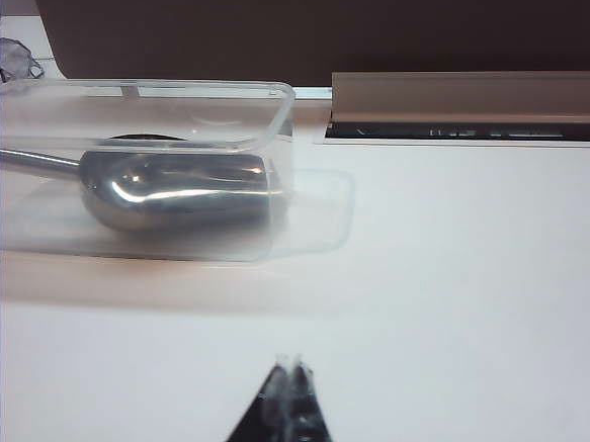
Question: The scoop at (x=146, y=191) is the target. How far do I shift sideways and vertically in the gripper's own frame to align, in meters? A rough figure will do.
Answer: Left by 0.13 m / down by 0.05 m

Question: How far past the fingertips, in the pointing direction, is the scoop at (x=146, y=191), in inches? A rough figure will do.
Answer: 9 in

